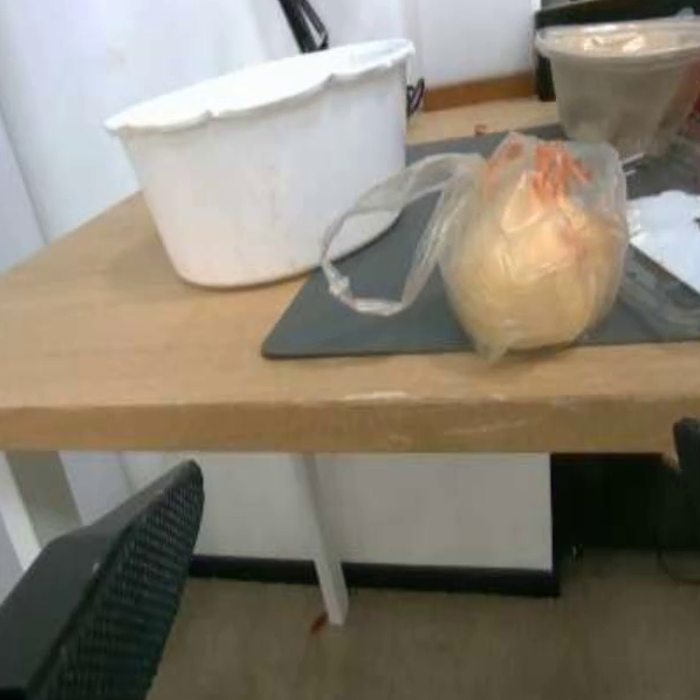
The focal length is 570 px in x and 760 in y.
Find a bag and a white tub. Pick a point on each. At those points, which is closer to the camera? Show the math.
Bag: pixel (526, 235), depth ~ 24.0 cm
White tub: pixel (248, 159), depth ~ 34.7 cm
Comparison: 24.0 < 34.7
Closer: bag
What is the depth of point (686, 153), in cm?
37.9
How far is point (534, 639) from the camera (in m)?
1.01
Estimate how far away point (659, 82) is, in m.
0.37
